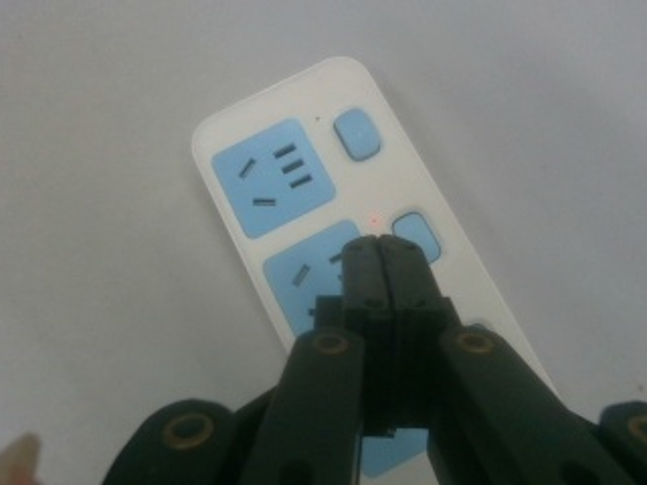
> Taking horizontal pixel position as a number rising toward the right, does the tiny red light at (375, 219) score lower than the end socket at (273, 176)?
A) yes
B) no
B
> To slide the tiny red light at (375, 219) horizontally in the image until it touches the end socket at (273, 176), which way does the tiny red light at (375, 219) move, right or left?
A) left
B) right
A
